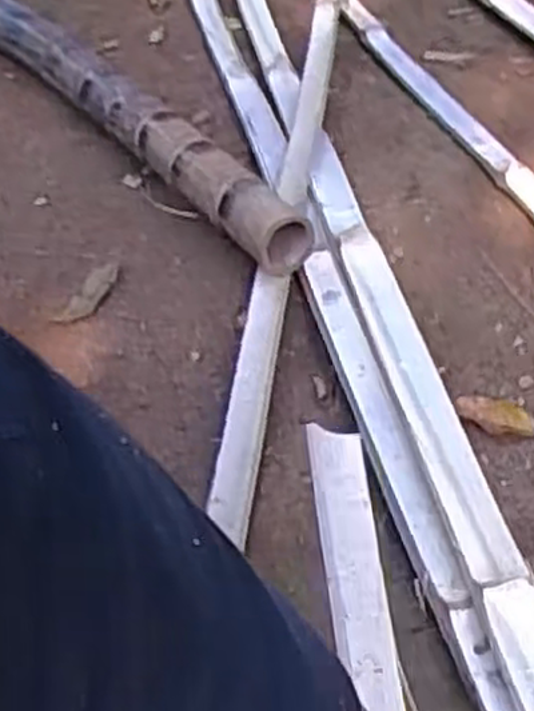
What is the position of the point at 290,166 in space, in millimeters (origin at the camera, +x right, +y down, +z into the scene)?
(36, -256, 1377)

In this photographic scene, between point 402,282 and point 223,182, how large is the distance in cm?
24.5

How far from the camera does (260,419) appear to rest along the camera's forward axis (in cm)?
103.8

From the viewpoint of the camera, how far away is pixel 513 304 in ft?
3.701

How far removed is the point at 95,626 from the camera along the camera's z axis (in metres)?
0.196

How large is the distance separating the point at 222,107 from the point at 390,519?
86.8cm

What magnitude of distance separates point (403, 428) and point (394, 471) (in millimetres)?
64

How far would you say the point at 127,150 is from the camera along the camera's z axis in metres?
1.382

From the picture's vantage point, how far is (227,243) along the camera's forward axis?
1247 mm

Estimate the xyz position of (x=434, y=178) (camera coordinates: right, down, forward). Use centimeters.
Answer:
(22.9, -23.5, 132.2)

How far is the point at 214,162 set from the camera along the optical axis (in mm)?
1221

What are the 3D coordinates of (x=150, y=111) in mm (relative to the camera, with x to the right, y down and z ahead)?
(-148, -313, 1344)

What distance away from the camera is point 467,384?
105.0cm

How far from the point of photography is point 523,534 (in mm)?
852

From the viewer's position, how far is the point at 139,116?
134.2cm

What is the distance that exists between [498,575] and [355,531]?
0.184 meters

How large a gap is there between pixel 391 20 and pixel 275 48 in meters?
0.377
